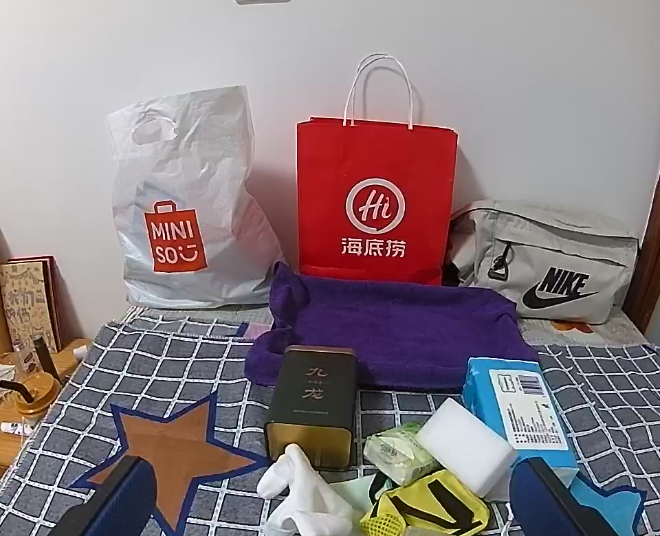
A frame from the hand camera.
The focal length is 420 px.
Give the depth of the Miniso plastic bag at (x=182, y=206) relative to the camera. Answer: 53.0 cm
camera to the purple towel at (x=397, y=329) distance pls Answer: 59.4 cm
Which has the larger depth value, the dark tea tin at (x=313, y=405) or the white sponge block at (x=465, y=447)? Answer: The dark tea tin
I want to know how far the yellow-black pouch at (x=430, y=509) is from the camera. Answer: 31.1 cm
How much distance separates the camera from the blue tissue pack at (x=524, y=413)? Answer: 36.5 cm
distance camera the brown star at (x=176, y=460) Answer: 36.6 cm
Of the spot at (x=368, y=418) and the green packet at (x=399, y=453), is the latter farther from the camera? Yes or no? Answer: No
